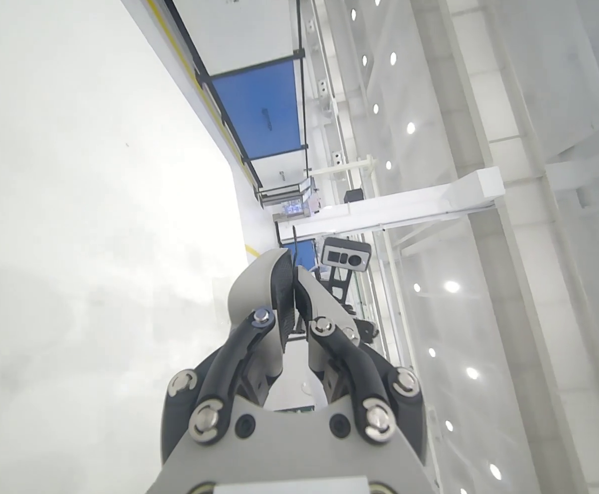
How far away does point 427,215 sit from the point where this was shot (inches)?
150.0in
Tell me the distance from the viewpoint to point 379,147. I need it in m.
5.157m
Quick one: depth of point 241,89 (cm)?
225.2cm
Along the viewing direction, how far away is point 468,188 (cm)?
337.0cm
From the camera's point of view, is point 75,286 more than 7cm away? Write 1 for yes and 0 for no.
1
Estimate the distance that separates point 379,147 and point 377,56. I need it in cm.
163.0cm
